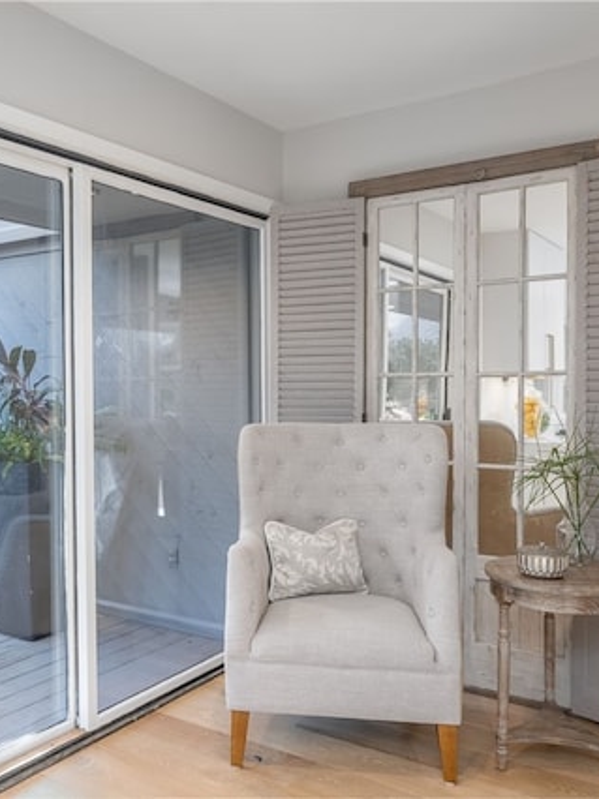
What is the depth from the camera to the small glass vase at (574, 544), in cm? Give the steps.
Edges: (571, 523), (571, 563)
Actual size parallel to the image plane ≈ 13.5 cm
Apparent size = 563 − 523 = 40 px
Focal length ≈ 750 px
Depth = focal length × actual size / apparent size = 750 × 13.5 / 40 = 253.1 cm
